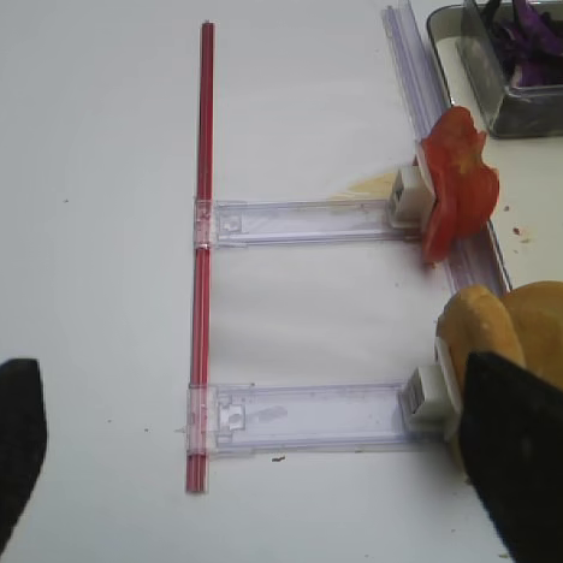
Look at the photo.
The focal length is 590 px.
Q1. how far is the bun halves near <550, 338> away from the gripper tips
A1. 212mm.

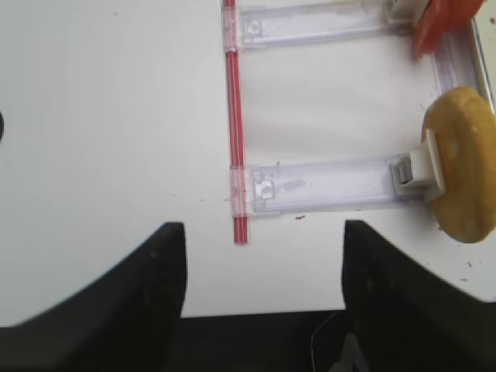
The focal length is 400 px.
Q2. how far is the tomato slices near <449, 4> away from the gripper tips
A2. 241mm.

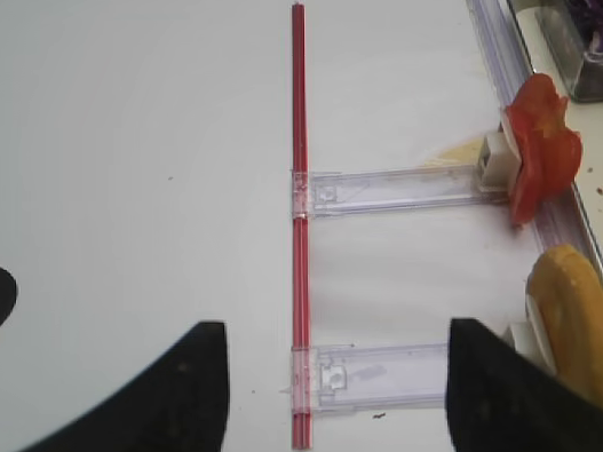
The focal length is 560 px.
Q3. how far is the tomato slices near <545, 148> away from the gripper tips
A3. 282mm.

